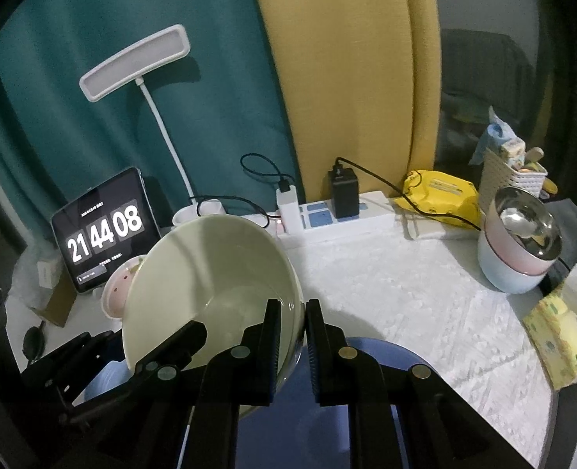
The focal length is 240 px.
**From the camera, how far is point (x=354, y=124)?
A. 133 millimeters
B. 200 millimeters
C. 456 millimeters
D. 302 millimeters**
D

**From the camera, how far is point (x=469, y=221)?
A. 668 millimeters
B. 277 millimeters
C. 1037 millimeters
D. 431 millimeters**
B

**From the camera, how far is point (x=430, y=328)?
A. 320 millimeters
B. 228 millimeters**
B

**From the camera, how far is point (x=176, y=196)?
A. 219 millimeters
B. 420 millimeters
C. 114 millimeters
D. 60 millimeters**
B

**From the camera, how far is point (x=352, y=166)?
A. 355 millimeters
B. 75 millimeters
C. 164 millimeters
D. 35 millimeters**
A

**From the camera, how far is point (x=237, y=356)?
A. 33 millimeters
B. 73 millimeters
C. 15 millimeters**
B

**Along the viewing direction, how far away is point (x=296, y=65)?
A. 246 millimeters
B. 149 millimeters
C. 406 millimeters
D. 672 millimeters**
A

**Point (x=296, y=65) and point (x=430, y=328): distance?
A. 126 millimeters
B. 212 millimeters
C. 356 millimeters
D. 597 millimeters**
C

